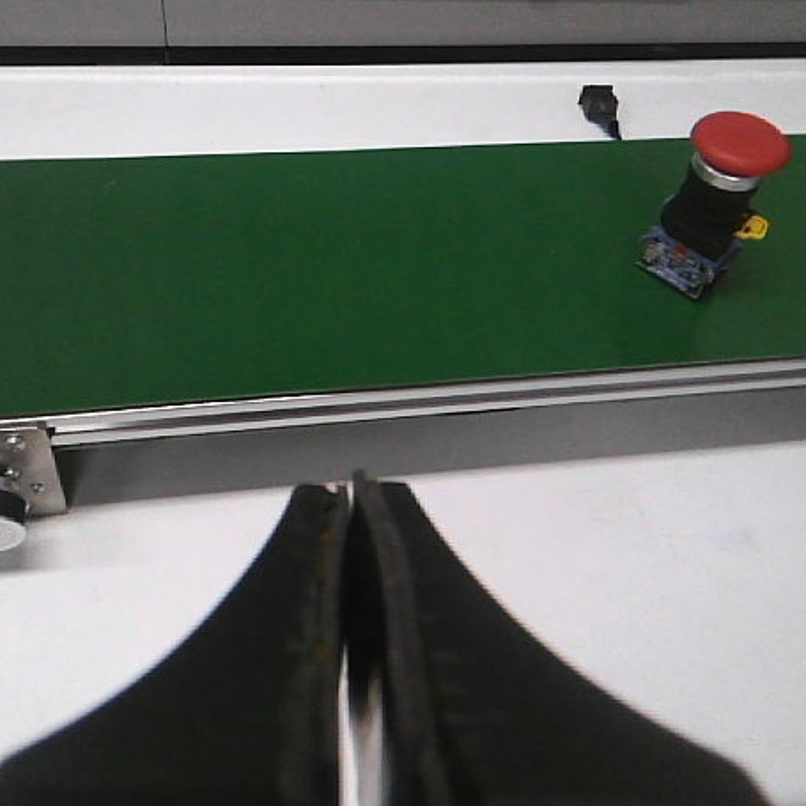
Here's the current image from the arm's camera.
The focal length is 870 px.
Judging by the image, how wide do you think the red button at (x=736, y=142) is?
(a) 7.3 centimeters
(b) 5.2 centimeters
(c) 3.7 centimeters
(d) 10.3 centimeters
(c) 3.7 centimeters
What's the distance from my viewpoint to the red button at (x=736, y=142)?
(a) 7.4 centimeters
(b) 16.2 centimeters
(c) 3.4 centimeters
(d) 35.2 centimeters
(d) 35.2 centimeters
